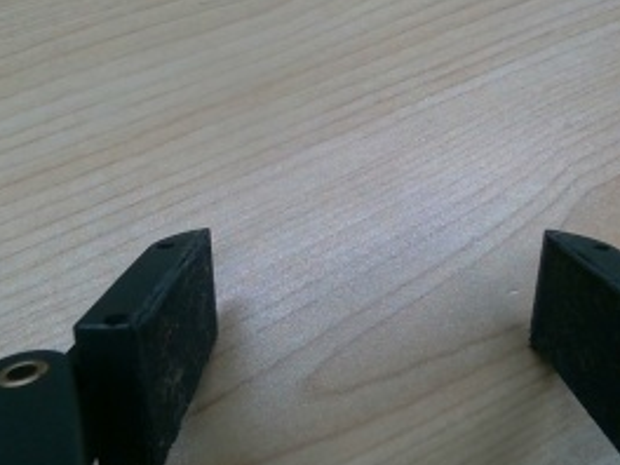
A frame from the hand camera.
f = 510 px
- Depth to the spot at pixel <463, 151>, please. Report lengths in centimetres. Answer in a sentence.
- In camera coordinates, the spot at pixel <463, 151> has a depth of 13.0 cm.
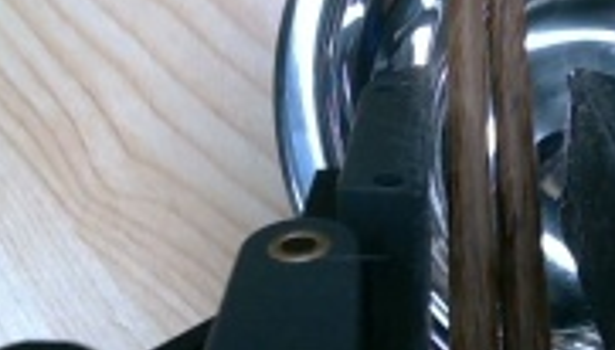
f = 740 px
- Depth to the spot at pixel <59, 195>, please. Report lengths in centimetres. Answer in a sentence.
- In camera coordinates, the spot at pixel <59, 195> has a depth of 17.2 cm.
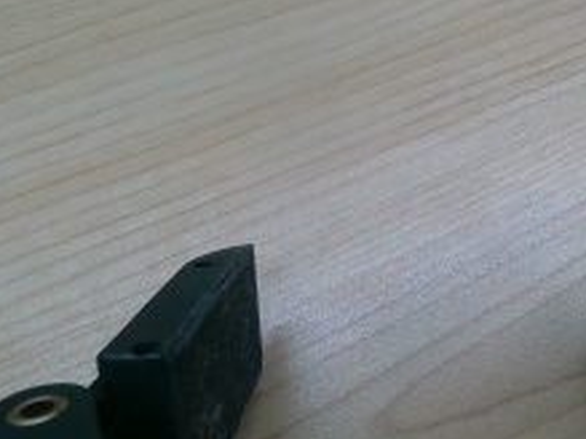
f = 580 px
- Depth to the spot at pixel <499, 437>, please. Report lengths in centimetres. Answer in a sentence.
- In camera coordinates, the spot at pixel <499, 437> has a depth of 9.4 cm.
